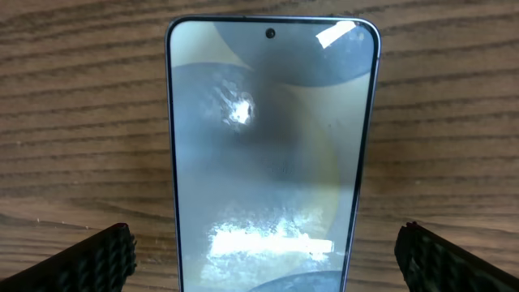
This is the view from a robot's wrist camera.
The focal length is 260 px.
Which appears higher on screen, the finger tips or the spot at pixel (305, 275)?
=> the finger tips
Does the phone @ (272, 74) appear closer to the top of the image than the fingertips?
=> yes
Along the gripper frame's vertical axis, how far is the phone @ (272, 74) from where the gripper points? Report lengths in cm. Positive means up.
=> +5.4
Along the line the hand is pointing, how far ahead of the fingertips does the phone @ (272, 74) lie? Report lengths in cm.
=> 2.6
